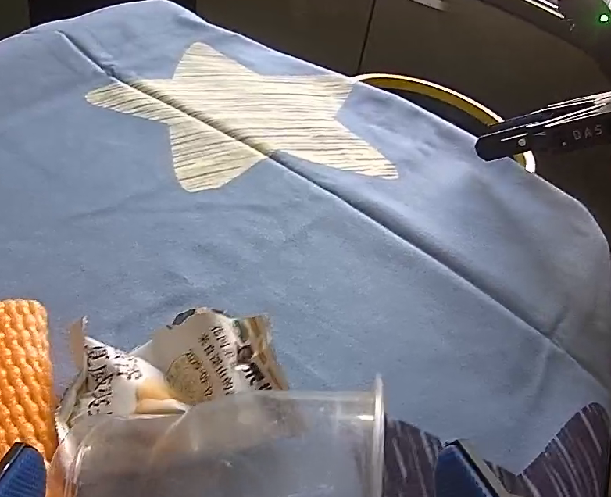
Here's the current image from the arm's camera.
Of point (13, 127) and point (390, 98), the camera is closer to point (13, 127).
Of point (329, 183) and point (269, 248), the camera is closer to point (269, 248).
Of point (595, 252) and point (300, 70), the camera is closer to point (595, 252).
From the viewpoint of this photo, point (341, 158) is 312mm away.
As the crow flies, point (595, 252) to point (13, 127) is 420mm.
Taking depth into account, point (390, 98) and point (300, 70) are 83mm apart.
